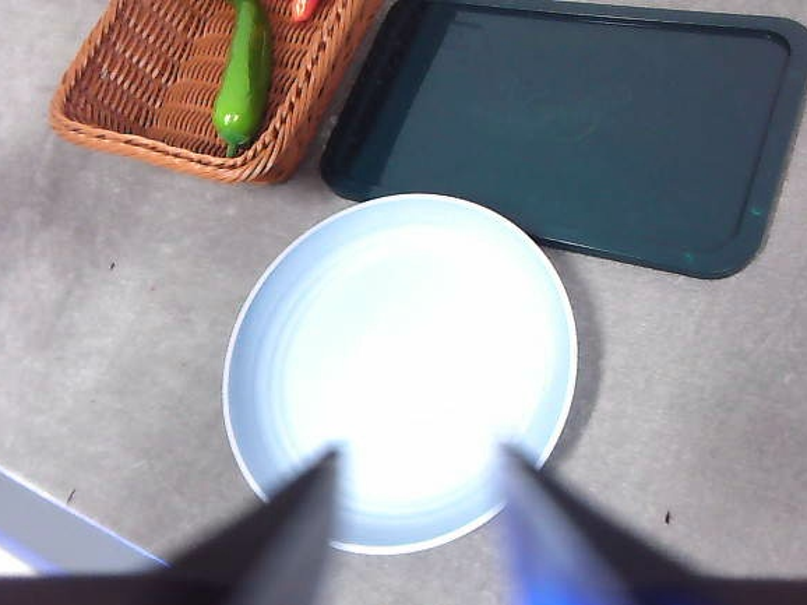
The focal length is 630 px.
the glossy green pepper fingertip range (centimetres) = 35.7
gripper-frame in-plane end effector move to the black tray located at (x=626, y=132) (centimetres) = right by 11.8, then up by 4.8
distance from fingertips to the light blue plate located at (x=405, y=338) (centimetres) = 24.4
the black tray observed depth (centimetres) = 36.4
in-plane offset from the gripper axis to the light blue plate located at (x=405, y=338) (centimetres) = left by 1.0, then down by 6.3
